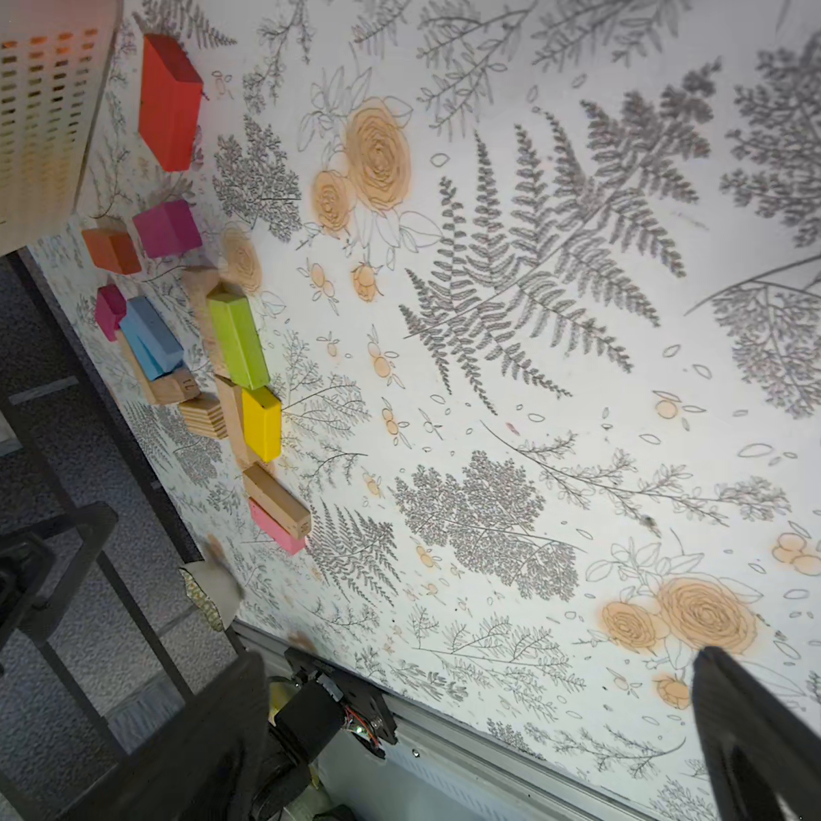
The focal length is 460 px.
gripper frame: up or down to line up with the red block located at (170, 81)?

up

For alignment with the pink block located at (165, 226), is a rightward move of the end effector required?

no

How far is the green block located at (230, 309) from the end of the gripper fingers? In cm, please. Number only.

29.6

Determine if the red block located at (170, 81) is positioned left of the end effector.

yes

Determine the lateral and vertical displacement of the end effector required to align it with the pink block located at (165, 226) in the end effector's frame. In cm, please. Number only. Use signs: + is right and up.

(-21.4, 5.5)

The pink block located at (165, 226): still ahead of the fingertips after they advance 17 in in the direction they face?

no

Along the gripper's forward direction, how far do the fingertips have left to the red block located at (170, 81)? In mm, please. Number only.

230

